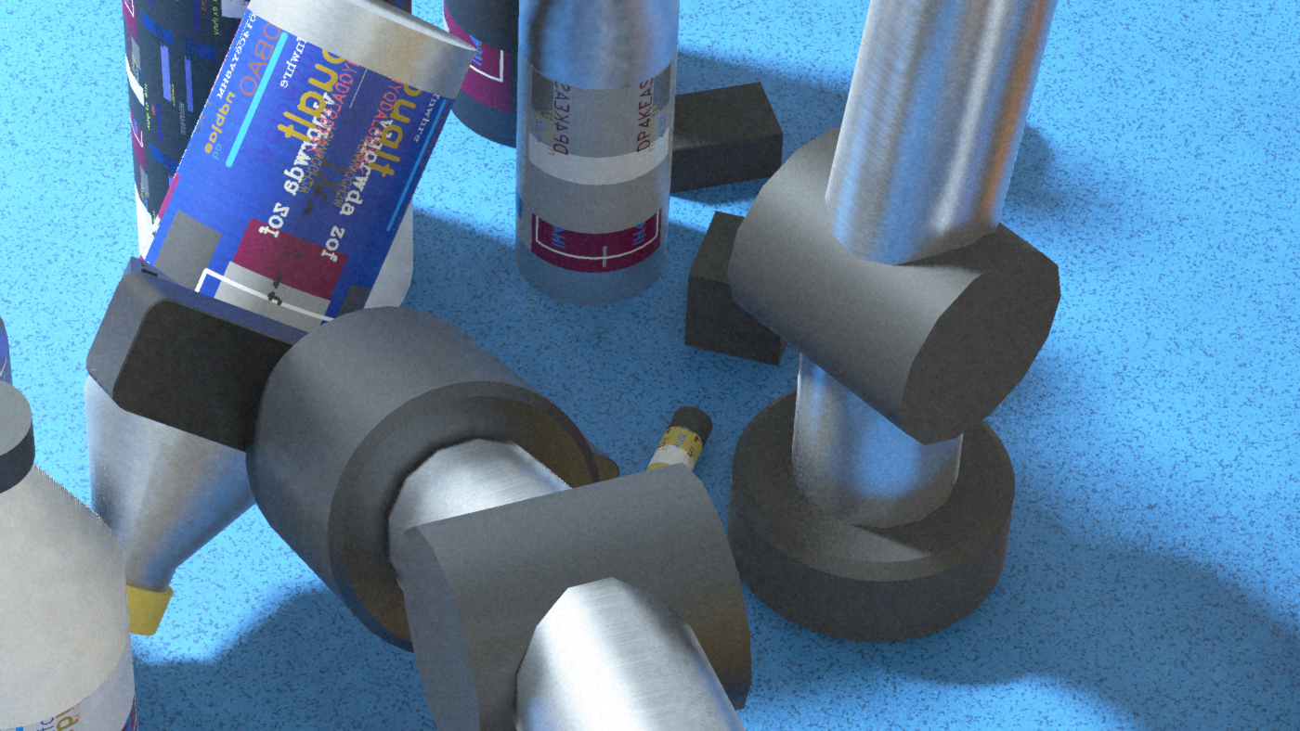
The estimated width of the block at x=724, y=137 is 0.04m.
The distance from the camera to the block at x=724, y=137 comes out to 1.38m.
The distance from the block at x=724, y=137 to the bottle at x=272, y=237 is 0.25m.
